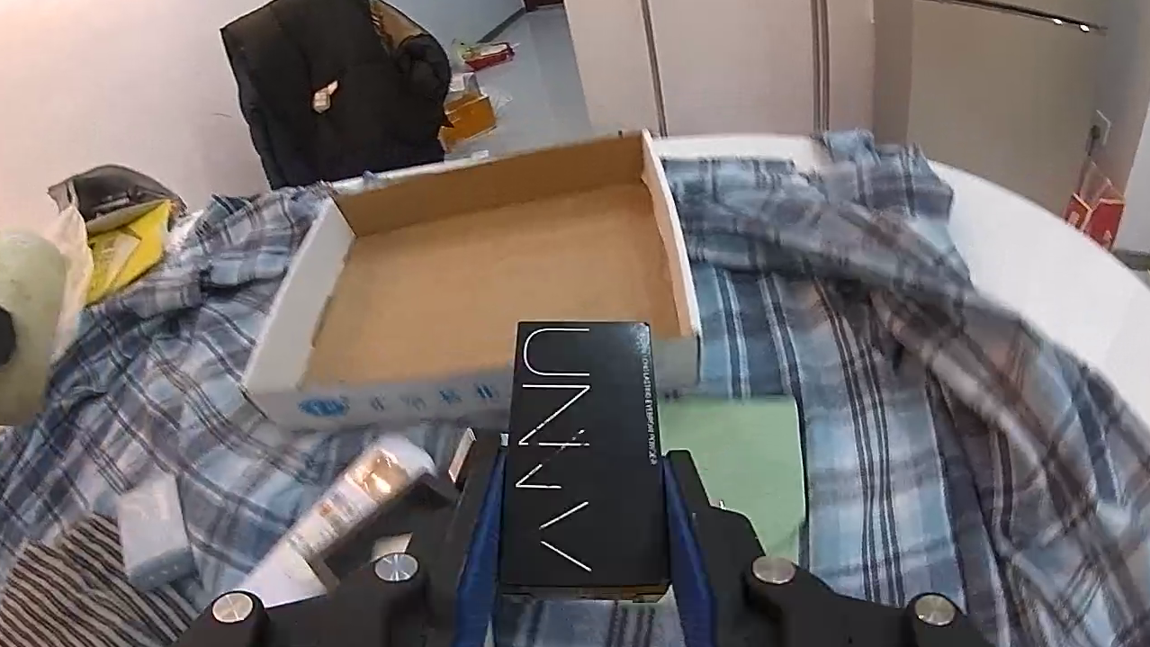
Horizontal move in the image needed to bring the black carton near (x=586, y=527) to the plaid shirt near (x=975, y=466): right.
Since the plaid shirt near (x=975, y=466) won't move, the cardboard box near (x=406, y=295) must go to the right in the image to meet it.
The way the cardboard box near (x=406, y=295) must go, vertically in the frame, to land at the black carton near (x=586, y=527) is down.
The plaid shirt near (x=975, y=466) is the target; the vertical direction the cardboard box near (x=406, y=295) needs to travel in the image is down.
